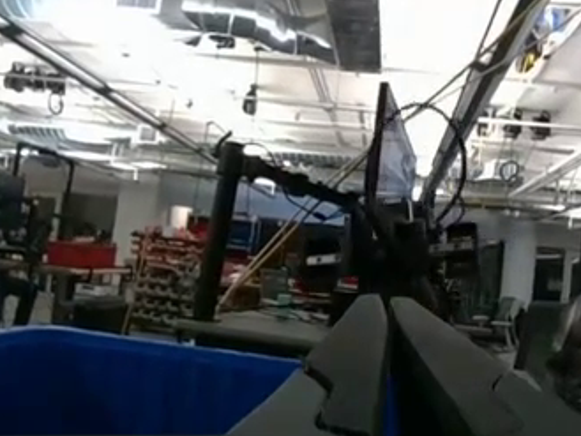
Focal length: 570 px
Comparing point (550, 202) with point (233, 390), the nearer to the camera is point (233, 390).
The nearer to the camera, of point (313, 383) and point (553, 195), is point (313, 383).
Straight-line distance, point (233, 390) to point (239, 75): 15.4 feet.
Point (544, 113) is at a depth of 15.2 feet.
In this image, the depth of point (537, 216) is roughly 15.9 feet.
